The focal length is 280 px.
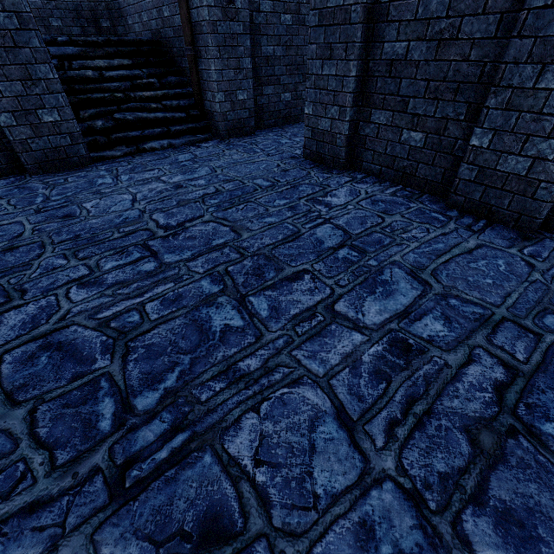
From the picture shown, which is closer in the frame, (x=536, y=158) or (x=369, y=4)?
(x=536, y=158)

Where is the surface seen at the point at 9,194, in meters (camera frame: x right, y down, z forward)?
(-3.98, -1.23, 4.12)

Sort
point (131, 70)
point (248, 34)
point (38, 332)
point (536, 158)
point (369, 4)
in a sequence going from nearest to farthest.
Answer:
point (38, 332) < point (536, 158) < point (369, 4) < point (248, 34) < point (131, 70)

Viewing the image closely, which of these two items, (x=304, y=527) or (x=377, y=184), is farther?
(x=377, y=184)

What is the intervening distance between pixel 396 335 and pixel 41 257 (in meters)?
3.45

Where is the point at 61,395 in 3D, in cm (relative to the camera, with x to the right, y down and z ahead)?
(-132, 72, 170)

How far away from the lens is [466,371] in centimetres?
179

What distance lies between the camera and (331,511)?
4.12 ft

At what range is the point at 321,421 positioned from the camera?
1562 mm

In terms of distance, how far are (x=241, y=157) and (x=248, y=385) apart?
4.76 metres

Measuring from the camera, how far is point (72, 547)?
117 cm

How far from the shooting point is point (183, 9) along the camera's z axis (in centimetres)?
546

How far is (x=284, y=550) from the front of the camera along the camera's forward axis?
3.80 ft

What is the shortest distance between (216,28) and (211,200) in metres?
3.99

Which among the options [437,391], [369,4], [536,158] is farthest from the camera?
[369,4]

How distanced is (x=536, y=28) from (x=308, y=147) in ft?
10.4

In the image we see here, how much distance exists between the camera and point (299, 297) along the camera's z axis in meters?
2.34

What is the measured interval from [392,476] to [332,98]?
4.80 meters

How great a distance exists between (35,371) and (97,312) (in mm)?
553

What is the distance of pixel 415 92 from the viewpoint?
3.57 meters

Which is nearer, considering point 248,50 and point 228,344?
point 228,344

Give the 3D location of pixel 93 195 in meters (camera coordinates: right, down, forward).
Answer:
(-2.70, -1.20, 4.07)

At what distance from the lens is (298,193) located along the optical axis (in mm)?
4031
